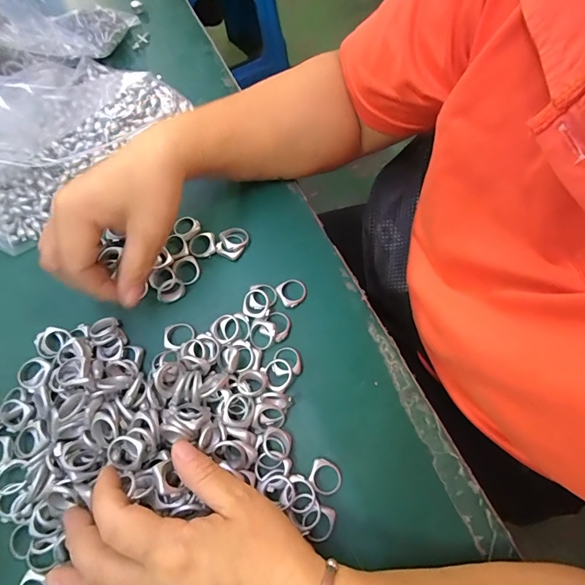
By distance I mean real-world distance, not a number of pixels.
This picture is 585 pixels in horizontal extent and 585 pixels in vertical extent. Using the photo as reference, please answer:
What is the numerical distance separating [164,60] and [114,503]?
0.403 meters

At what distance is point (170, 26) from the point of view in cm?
40.8

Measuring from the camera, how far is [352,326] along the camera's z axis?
291 millimetres

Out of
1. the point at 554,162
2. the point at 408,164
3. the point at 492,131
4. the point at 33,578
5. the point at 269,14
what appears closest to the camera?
the point at 554,162

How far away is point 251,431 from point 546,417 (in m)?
0.174

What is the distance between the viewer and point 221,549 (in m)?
0.190

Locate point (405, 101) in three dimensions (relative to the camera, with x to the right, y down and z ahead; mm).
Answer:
(80, -135, 269)

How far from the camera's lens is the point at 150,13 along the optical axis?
41.8 centimetres

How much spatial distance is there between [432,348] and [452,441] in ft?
0.213

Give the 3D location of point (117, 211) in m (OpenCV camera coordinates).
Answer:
(-0.110, -0.051, 0.239)

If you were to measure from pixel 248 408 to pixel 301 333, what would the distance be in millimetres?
67

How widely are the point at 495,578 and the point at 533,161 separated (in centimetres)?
22.6

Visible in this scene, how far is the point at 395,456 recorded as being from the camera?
257 millimetres

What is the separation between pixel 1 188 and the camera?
1.103ft

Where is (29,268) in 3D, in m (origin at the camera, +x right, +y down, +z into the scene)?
(-0.227, -0.021, 0.327)

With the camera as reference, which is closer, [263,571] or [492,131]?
[263,571]

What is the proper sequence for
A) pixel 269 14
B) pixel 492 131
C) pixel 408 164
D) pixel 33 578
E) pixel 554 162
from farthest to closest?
pixel 269 14 > pixel 408 164 > pixel 33 578 > pixel 492 131 > pixel 554 162

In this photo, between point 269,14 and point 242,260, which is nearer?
point 242,260

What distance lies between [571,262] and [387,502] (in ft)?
0.589

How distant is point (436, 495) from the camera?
9.76 inches

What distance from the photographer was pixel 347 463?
0.256 metres

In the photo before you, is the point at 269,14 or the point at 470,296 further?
the point at 269,14

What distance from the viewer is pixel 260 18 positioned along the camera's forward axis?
3.156 ft
